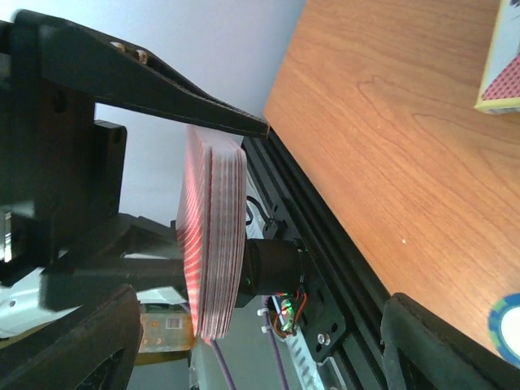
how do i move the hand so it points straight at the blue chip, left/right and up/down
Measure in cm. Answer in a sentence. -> Move 12.6 centimetres right and 5.7 centimetres down.
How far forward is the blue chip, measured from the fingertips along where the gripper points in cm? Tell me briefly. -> 5.2 centimetres.
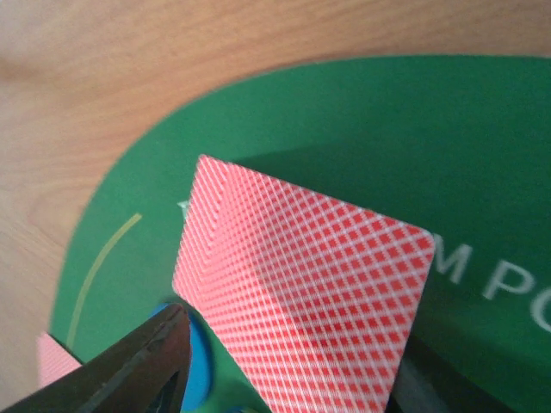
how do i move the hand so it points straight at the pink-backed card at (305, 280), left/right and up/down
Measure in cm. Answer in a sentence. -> Move 0.7 centimetres right and 1.6 centimetres up.
